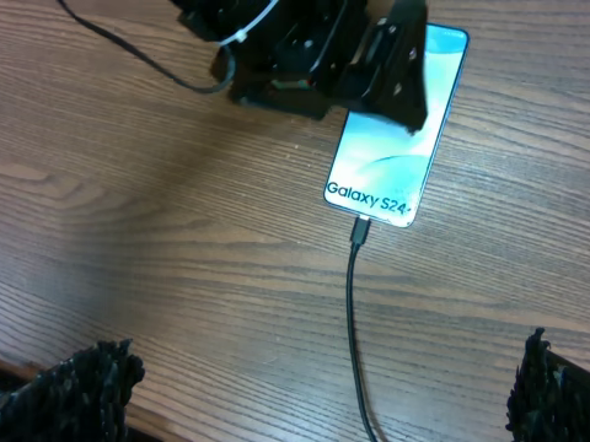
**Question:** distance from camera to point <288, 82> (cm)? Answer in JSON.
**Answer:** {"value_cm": 21.1}

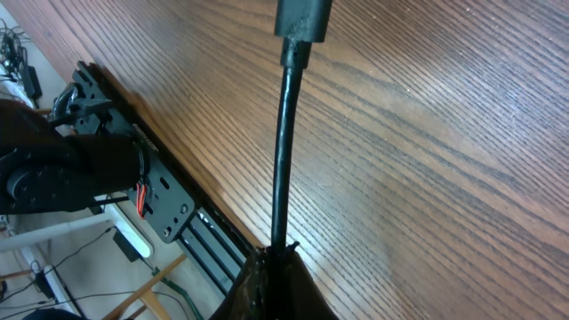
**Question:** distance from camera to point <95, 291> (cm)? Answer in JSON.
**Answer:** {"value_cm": 191.6}

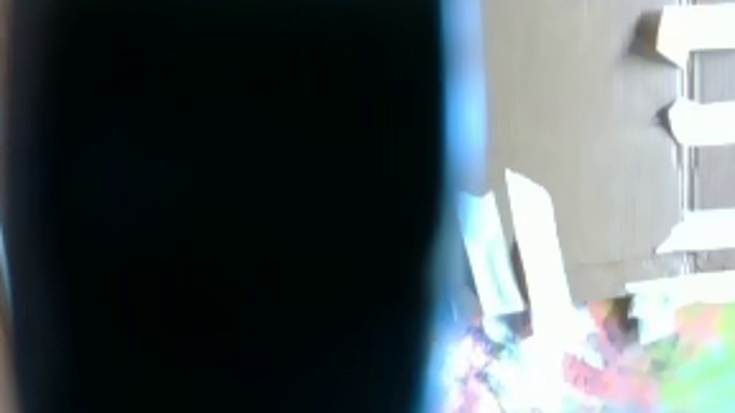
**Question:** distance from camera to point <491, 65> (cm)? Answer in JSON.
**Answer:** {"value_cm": 105.9}

